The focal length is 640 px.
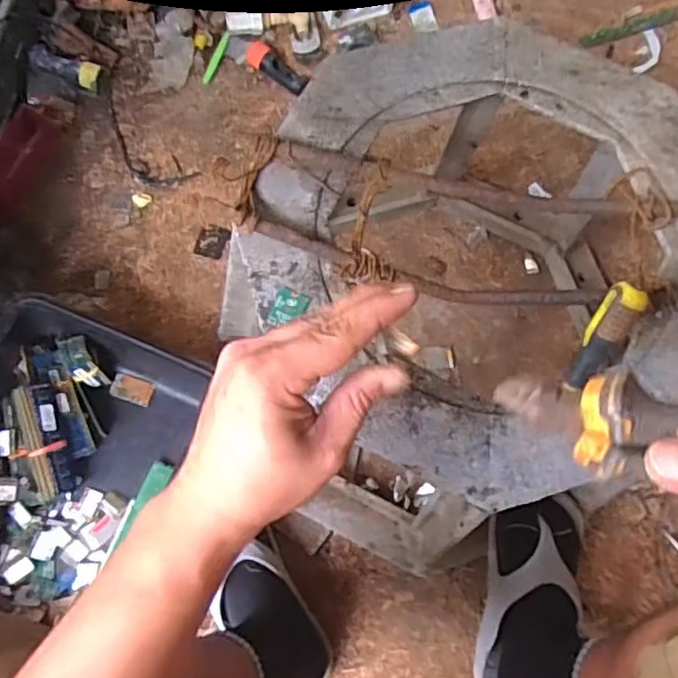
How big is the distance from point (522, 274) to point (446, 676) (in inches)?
20.23

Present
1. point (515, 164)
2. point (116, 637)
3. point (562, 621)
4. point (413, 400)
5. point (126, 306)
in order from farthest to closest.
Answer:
point (515, 164) > point (126, 306) > point (562, 621) > point (413, 400) > point (116, 637)

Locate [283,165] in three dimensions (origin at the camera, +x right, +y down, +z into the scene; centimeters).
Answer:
(-4.4, -13.8, 51.3)

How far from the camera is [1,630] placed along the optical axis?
13.68 inches

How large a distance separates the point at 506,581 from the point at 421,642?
0.126 metres

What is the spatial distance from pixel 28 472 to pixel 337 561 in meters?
0.374

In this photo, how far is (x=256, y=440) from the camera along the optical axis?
0.926ft

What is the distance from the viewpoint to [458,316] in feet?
2.770

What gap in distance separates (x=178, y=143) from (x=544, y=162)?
1.756 feet

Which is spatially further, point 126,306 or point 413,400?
point 126,306

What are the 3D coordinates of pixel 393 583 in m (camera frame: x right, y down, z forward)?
(0.066, 0.293, 0.771)

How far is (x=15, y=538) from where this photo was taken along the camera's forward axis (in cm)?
71.9

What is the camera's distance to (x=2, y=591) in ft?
2.289

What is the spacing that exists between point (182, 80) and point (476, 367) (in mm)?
610

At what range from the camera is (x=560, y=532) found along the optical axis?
709mm

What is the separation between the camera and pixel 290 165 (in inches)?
19.89

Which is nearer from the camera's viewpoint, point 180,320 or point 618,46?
point 180,320

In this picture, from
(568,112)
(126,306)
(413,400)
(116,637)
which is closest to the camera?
(116,637)

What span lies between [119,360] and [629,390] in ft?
2.228

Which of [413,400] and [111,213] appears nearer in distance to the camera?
[413,400]

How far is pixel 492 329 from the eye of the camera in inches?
33.25

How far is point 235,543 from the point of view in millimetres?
294

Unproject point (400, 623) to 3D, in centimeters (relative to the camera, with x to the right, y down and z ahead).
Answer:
(7.3, 33.4, 75.4)
